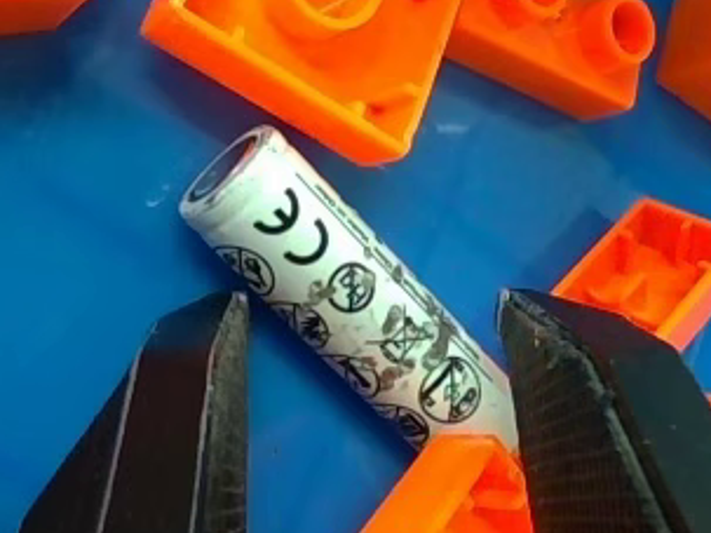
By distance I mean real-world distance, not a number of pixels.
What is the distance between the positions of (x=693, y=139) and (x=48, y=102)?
0.361 feet

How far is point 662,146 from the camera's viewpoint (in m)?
0.158

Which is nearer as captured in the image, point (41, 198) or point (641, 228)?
point (41, 198)

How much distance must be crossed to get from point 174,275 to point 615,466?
0.055m

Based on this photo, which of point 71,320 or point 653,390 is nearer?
point 653,390

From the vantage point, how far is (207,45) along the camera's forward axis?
9.7 centimetres

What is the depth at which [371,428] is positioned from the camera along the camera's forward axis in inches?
4.84

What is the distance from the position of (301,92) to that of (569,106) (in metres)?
0.055

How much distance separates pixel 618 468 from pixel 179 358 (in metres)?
0.037

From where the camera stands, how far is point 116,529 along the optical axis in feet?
0.206

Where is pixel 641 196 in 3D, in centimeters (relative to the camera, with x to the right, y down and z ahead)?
(4.5, -1.1, 15.5)

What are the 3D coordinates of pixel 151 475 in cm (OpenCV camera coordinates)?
(-1.5, 1.5, 6.7)

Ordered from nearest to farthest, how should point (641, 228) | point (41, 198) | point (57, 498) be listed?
1. point (57, 498)
2. point (41, 198)
3. point (641, 228)

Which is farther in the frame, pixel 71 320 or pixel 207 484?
pixel 71 320

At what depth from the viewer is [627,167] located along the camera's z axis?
0.501 feet

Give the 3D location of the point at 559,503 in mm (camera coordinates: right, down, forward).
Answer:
(18, 21, 85)

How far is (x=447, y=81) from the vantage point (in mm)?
131

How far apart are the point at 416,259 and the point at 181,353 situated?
0.170ft

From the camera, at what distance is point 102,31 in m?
0.102

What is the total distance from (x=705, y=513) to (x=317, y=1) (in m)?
0.068

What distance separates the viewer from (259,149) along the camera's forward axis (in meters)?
0.100

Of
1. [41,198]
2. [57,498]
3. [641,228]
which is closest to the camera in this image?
[57,498]

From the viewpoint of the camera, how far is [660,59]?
157 millimetres
